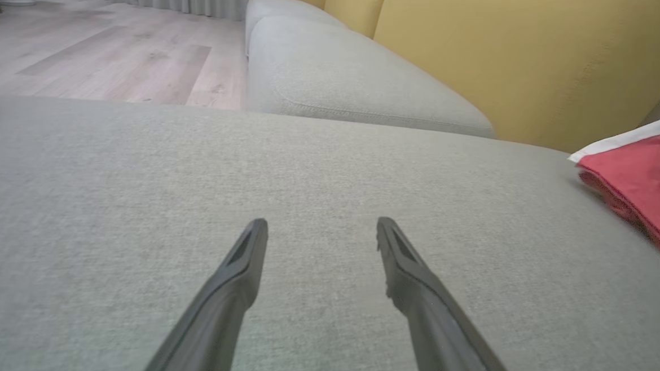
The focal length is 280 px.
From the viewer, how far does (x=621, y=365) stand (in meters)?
0.152

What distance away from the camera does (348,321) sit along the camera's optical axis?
0.447 feet

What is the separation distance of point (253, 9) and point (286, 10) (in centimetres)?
31.6

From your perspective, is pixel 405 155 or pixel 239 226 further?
pixel 405 155

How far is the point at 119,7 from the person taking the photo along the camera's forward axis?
2.520 metres

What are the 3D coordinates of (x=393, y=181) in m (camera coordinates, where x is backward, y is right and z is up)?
(-0.248, 0.057, 0.003)

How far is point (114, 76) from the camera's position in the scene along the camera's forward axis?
124.1cm

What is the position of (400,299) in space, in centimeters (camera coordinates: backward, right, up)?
(-8.1, 2.1, -3.4)

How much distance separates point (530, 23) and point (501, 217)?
666 mm

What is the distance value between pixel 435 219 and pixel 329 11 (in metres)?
2.446

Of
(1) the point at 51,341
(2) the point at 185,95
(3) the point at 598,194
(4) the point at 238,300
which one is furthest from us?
(2) the point at 185,95

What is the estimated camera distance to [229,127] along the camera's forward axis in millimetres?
282

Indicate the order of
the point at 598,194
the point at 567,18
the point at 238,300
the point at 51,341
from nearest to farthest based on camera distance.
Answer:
the point at 238,300 → the point at 51,341 → the point at 598,194 → the point at 567,18

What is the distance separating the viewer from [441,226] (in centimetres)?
21.1

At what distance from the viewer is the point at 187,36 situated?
6.763 feet

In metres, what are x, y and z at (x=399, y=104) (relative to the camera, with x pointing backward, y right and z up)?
(-0.585, 0.144, 0.168)

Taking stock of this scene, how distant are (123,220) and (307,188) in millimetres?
121

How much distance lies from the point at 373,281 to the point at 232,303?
0.104 metres

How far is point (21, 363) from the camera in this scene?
9.2 cm

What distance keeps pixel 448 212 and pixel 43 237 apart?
0.268 metres

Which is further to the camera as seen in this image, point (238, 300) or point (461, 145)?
point (461, 145)

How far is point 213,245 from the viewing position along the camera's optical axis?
15.4cm

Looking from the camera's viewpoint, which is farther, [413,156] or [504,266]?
[413,156]
